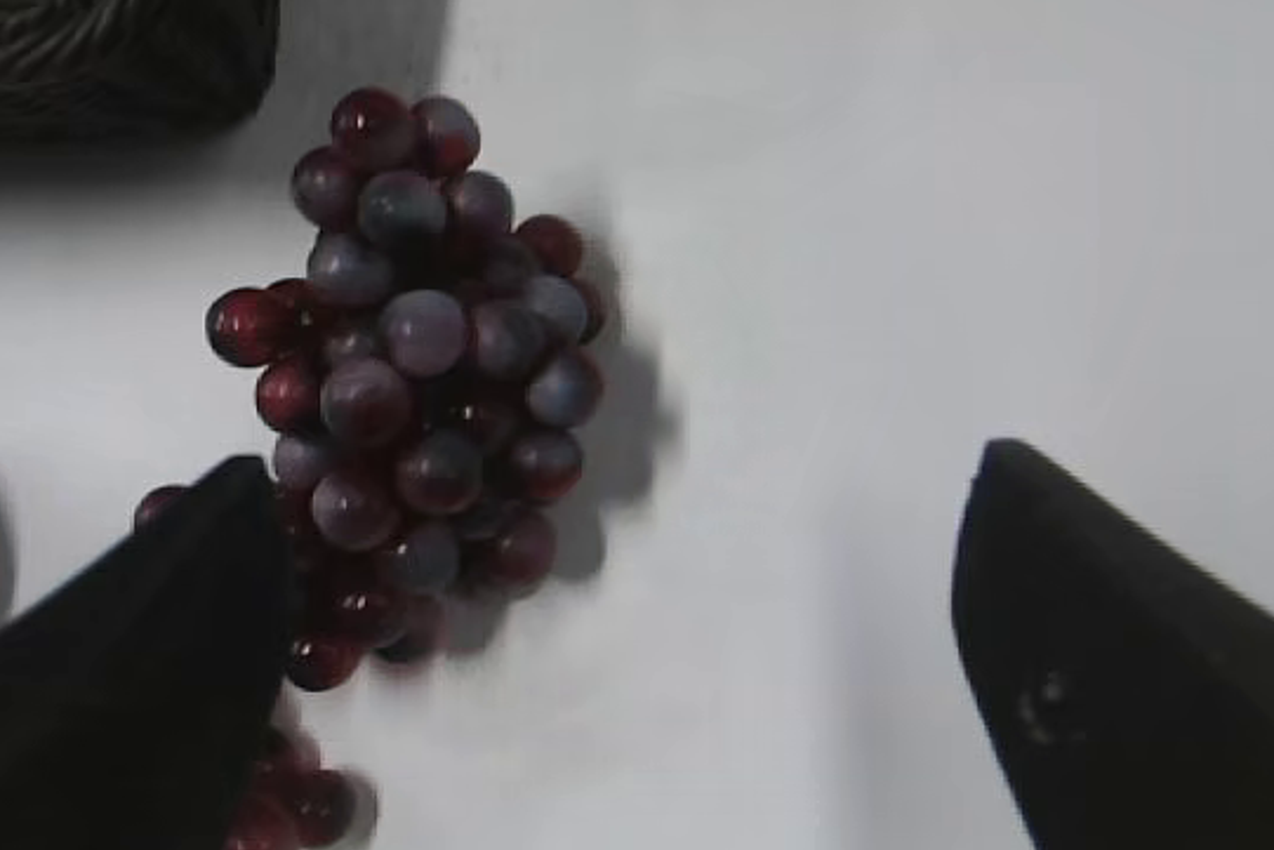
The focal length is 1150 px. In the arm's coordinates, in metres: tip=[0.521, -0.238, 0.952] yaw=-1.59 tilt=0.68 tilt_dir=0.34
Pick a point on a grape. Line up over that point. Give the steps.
Grape: at (422, 321)
Where the gripper would land: (810, 542)
Gap right in the picture ~ -0.071 m
Gap up in the picture ~ 0.046 m
Picture right, in the arm's axes = (cos(yaw), sin(yaw)) = (cos(-1.59), sin(-1.59)) = (-0.019, -1.000)
Picture up, in the arm's axes = (-sin(yaw), cos(yaw)) = (1.000, -0.019)
Move = gap right * picture right + gap up * picture up = -0.071 * (-0.019, -1.000) + 0.046 * (1.000, -0.019) = (0.047, 0.070) m
New position = tip + move = (0.521, -0.238) + (0.047, 0.070) = (0.568, -0.168) m
Length of the move = sqrt(0.047**2 + 0.070**2) = 0.084 m
Lined up already (within 0.02 m)? 0.084 >= 0.02, so no
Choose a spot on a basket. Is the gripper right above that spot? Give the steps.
Basket: at (102, 17)
Where the gripper would land: (810, 542)
Gap right in the picture ~ -0.142 m
Gap up in the picture ~ 0.115 m
Picture right, in the arm's axes = (cos(yaw), sin(yaw)) = (cos(-1.59), sin(-1.59)) = (-0.019, -1.000)
Picture up, in the arm's axes = (-sin(yaw), cos(yaw)) = (1.000, -0.019)
Move = gap right * picture right + gap up * picture up = -0.142 * (-0.019, -1.000) + 0.115 * (1.000, -0.019) = (0.118, 0.140) m
New position = tip + move = (0.521, -0.238) + (0.118, 0.140) = (0.639, -0.098) m
Length of the move = sqrt(0.118**2 + 0.140**2) = 0.183 m
Lined up (within 0.02 m)? 0.183 >= 0.02, so no
